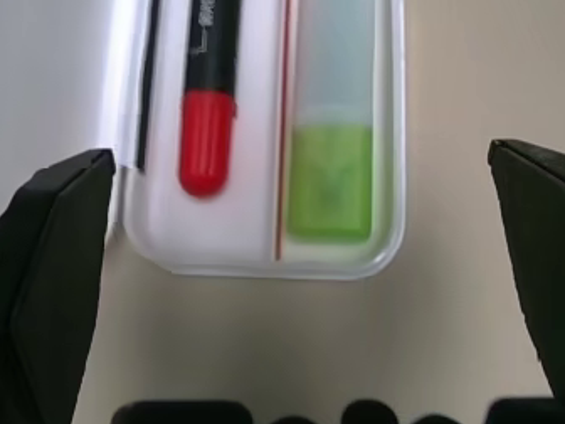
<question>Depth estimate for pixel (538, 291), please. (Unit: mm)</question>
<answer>Pixel (538, 291) sits about 108 mm away.</answer>
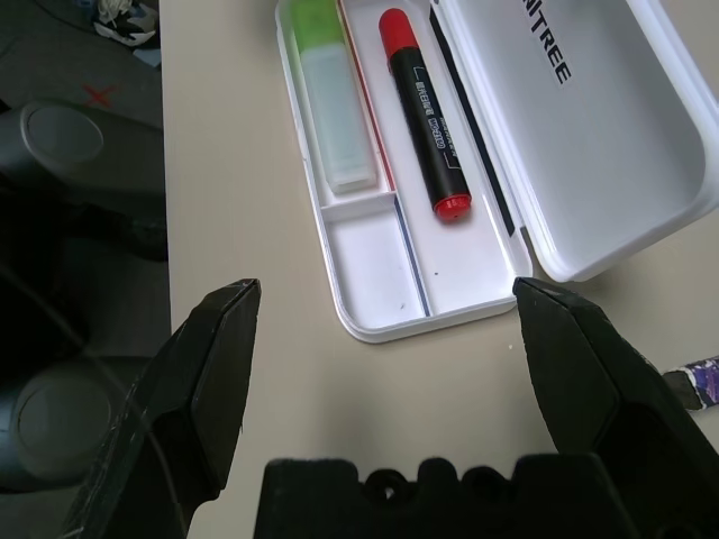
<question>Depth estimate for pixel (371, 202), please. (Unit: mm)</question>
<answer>Pixel (371, 202) sits about 208 mm away.</answer>
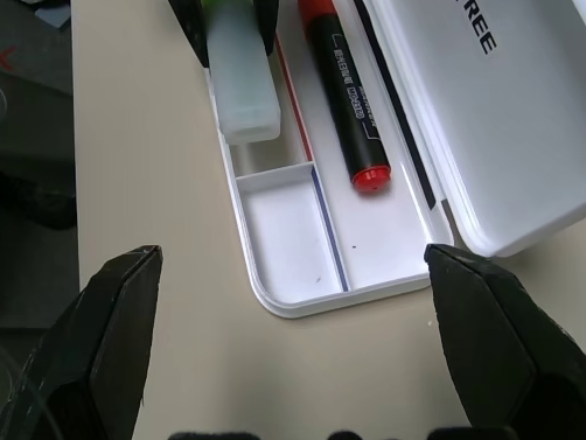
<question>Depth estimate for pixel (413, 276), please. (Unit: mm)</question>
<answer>Pixel (413, 276) sits about 195 mm away.</answer>
